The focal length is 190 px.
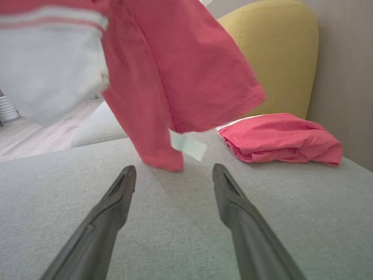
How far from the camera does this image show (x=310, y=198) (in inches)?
9.94

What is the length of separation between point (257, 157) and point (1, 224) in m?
0.386

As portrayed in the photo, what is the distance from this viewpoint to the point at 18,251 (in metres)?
0.193

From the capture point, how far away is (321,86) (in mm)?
682

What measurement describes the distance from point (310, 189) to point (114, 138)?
582mm

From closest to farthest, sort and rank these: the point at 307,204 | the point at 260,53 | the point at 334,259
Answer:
the point at 334,259 < the point at 307,204 < the point at 260,53

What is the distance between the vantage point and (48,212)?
242mm

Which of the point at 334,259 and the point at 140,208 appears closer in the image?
the point at 334,259

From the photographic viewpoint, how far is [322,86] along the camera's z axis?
2.232 feet

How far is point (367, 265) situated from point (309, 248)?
0.049 m

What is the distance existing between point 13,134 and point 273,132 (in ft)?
8.696

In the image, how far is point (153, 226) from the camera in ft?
0.722

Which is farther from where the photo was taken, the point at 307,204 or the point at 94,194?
the point at 94,194

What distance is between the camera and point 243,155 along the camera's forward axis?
1.099 ft

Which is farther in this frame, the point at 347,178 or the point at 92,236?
the point at 347,178

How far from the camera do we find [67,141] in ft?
5.217

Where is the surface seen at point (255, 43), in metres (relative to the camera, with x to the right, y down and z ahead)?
(0.202, -0.285, 0.602)

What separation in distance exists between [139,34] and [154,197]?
0.671 ft

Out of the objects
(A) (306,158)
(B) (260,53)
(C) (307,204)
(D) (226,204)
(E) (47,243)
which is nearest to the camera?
(D) (226,204)

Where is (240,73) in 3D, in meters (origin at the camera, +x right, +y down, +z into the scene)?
(0.060, -0.073, 0.224)

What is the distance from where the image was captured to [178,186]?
0.925ft

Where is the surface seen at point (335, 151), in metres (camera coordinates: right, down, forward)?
(0.239, 0.019, 0.320)

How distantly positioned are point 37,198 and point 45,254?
11.5 cm
